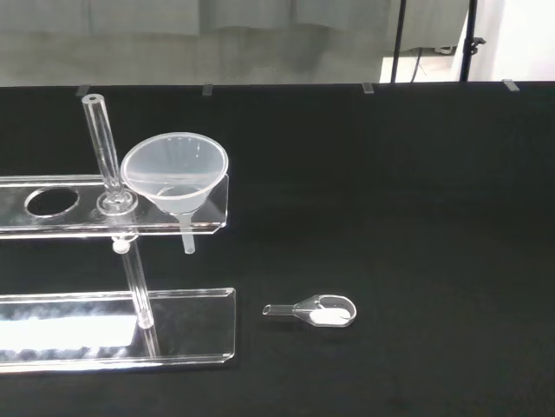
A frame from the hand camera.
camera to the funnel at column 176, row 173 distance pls 19.3 inches
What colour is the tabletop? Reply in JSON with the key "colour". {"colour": "black"}
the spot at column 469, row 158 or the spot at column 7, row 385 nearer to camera the spot at column 7, row 385
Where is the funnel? The funnel is sitting in the upper shelf of the clear rack.
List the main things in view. clear rack, funnel, clear scoop, black table
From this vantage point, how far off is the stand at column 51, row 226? 17.8 inches
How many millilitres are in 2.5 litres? 2,500 millilitres
